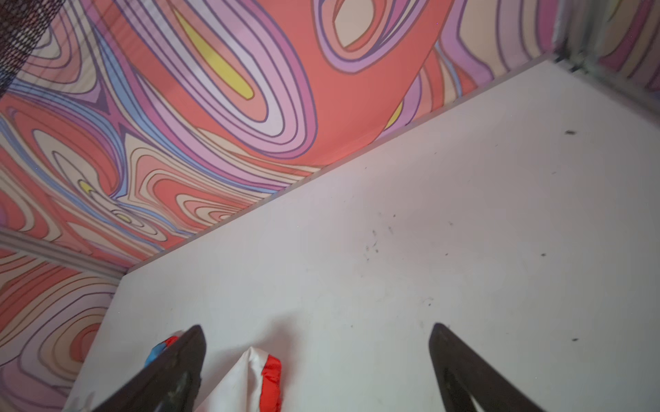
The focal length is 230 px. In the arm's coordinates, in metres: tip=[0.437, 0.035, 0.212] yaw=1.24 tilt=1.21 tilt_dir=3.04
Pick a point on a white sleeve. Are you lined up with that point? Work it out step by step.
White sleeve: at (250, 377)
Spot straight below the gripper: (427, 378)
Offset right in the image ≈ -0.189 m
Offset up in the image ≈ 0.003 m
Image right, in the arm's axes = (cos(yaw), sin(yaw)) = (cos(1.24), sin(1.24)) = (0.325, 0.946)
Image up, in the arm's axes = (-sin(yaw), cos(yaw)) = (-0.946, 0.325)
Move = offset right × image right + offset up × image up = -0.189 × (0.325, 0.946) + 0.003 × (-0.946, 0.325) = (-0.064, -0.178) m
New position = tip + move = (0.437, 0.035) + (-0.064, -0.178) = (0.373, -0.143) m
Distance to move = √((-0.064)² + (-0.178)²) = 0.189 m
Lined up (within 0.02 m)? 0.189 ≥ 0.02, so no
